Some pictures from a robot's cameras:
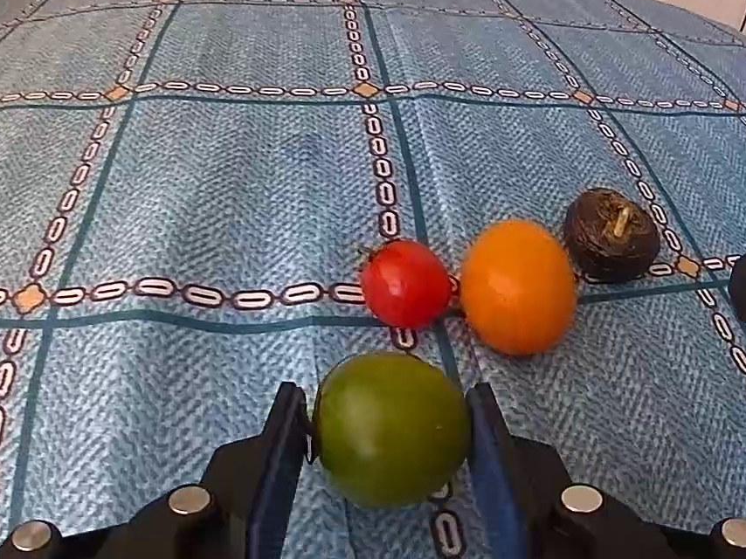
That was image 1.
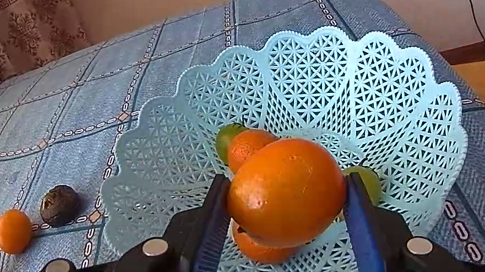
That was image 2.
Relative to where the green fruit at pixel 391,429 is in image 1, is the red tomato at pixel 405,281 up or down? Up
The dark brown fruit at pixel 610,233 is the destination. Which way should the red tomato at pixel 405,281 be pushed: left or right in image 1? Right
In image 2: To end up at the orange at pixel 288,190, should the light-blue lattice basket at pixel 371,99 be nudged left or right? Left
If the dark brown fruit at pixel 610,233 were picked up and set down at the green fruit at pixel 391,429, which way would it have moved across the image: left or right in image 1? Left
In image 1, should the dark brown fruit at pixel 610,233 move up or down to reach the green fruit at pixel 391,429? Down
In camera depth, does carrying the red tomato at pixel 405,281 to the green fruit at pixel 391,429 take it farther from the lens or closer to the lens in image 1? Closer
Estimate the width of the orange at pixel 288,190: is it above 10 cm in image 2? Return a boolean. False
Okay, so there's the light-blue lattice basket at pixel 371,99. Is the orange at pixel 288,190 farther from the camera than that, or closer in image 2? Closer
